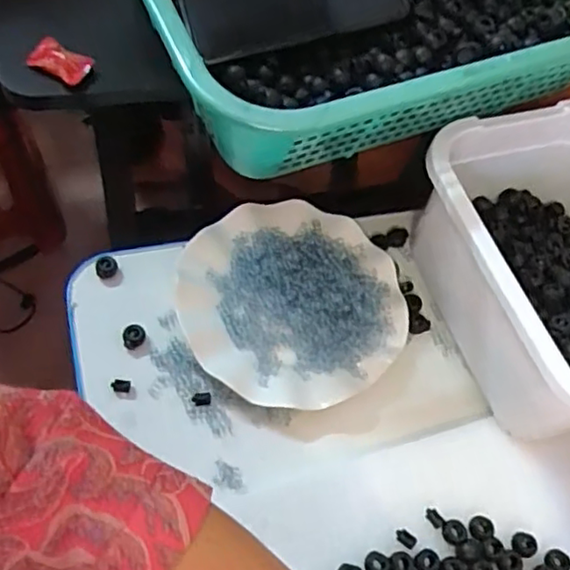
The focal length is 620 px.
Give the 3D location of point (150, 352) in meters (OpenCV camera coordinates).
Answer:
(-0.108, 0.054, 0.491)

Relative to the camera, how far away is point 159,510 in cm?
30.4

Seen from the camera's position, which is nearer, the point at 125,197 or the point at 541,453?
the point at 541,453

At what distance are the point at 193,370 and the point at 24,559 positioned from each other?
0.201 m

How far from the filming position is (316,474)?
46.3cm

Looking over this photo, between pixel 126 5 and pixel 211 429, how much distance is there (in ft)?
1.200

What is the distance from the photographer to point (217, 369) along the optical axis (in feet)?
1.581

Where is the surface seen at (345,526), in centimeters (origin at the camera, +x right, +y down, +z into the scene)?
(4.3, 17.3, 44.0)

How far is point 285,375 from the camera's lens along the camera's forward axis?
49.1 centimetres

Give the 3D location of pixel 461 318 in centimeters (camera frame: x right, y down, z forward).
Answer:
(14.7, 2.9, 52.6)

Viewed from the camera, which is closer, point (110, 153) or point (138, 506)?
point (138, 506)

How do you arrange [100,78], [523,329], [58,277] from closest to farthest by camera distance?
[523,329]
[100,78]
[58,277]

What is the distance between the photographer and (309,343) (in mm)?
508

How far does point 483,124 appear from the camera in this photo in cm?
50.3

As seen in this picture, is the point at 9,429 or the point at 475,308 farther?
the point at 475,308

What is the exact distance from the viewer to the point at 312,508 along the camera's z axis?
0.447 meters

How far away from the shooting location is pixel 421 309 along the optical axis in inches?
21.30

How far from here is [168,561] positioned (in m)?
0.297

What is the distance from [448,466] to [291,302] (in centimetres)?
17.7

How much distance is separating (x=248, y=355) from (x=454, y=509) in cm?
19.2

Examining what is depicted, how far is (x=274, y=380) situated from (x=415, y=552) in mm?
160

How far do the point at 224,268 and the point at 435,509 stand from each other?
249 millimetres

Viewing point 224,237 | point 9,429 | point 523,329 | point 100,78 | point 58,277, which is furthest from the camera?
point 58,277
